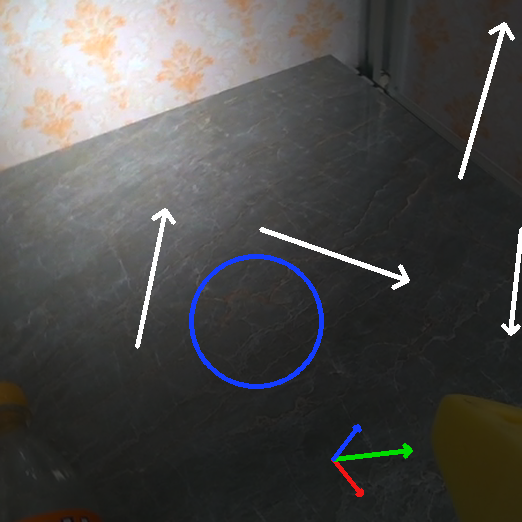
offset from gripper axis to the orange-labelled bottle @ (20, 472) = left 8.4 centimeters; down 10.5 centimeters
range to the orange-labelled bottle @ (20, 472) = 19.9 centimeters
